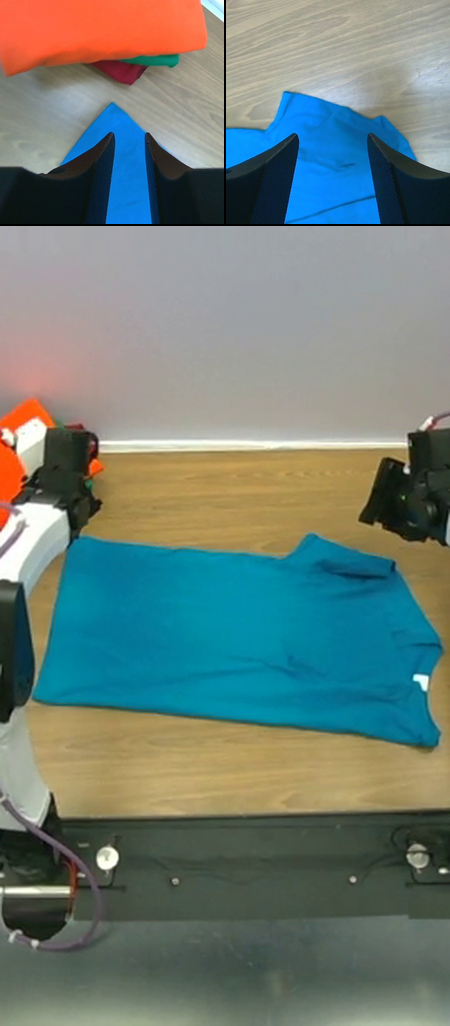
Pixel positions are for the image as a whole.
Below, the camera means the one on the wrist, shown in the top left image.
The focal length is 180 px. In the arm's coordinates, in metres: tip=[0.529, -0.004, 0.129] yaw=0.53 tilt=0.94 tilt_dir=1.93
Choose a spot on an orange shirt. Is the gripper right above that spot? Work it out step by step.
Orange shirt: at (93, 28)
Spot straight below the gripper: (114, 131)
Error right in the picture ≈ -0.029 m
Error up in the picture ≈ 0.093 m
Picture right, in the arm's axes = (cos(yaw), sin(yaw)) = (cos(0.53), sin(0.53)) = (0.863, 0.506)
Picture up, in the arm's axes = (-sin(yaw), cos(yaw)) = (-0.506, 0.863)
Move = error right × picture right + error up × picture up = -0.029 × (0.863, 0.506) + 0.093 × (-0.506, 0.863) = (-0.072, 0.066) m
New position = tip + move = (0.529, -0.004) + (-0.072, 0.066) = (0.457, 0.062) m
Distance to move = √((-0.072)² + 0.066²) = 0.098 m
Lined up (within 0.02 m)? 0.098 ≥ 0.02, so no
